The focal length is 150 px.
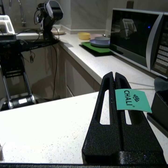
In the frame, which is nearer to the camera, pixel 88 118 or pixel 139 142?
pixel 139 142

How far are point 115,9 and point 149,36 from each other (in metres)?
0.314

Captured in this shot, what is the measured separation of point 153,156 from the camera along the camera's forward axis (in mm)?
59

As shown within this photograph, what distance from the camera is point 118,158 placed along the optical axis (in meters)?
0.060

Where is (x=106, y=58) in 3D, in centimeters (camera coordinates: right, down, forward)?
(13.8, -15.5, 91.1)

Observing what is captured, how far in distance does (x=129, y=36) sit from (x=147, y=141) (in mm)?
773

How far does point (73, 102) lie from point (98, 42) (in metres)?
0.674

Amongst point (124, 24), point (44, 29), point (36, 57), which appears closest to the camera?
point (124, 24)

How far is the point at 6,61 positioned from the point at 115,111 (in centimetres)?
117.0

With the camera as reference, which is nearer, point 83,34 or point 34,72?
point 83,34

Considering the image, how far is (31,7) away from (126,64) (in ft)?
4.621

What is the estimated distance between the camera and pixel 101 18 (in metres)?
1.491

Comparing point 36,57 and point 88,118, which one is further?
point 36,57

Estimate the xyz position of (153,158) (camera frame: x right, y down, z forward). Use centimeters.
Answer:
(2.8, 3.1, 5.9)

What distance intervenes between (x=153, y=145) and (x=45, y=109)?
437mm

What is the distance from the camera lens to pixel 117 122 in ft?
0.254

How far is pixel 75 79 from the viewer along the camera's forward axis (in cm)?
110.8

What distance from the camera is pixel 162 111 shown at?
0.379 metres

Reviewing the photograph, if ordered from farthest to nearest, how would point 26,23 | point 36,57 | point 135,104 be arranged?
1. point 26,23
2. point 36,57
3. point 135,104

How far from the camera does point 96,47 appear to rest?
41.13 inches

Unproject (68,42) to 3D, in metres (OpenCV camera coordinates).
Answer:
(-0.118, -0.333, 1.228)

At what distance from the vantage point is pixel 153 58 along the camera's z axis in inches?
24.93

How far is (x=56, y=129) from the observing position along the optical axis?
0.403 metres
